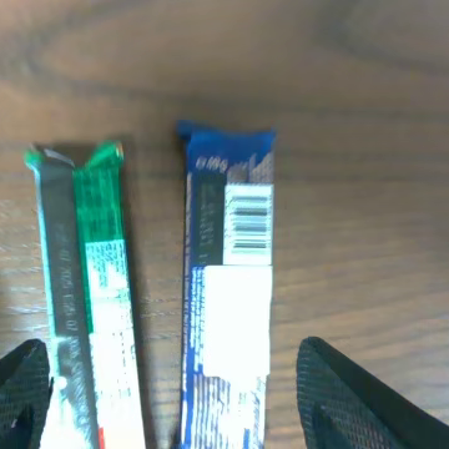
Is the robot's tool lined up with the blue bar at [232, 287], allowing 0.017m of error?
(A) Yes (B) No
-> (B) No
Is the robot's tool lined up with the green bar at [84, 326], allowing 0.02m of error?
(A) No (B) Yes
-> (A) No
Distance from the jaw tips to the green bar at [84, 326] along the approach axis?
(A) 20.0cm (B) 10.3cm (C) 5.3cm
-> (C) 5.3cm
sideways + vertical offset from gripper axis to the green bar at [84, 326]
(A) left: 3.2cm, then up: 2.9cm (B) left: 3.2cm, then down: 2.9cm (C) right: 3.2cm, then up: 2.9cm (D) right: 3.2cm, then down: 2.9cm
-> (B) left: 3.2cm, then down: 2.9cm
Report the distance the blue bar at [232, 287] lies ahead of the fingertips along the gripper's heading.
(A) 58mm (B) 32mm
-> (A) 58mm
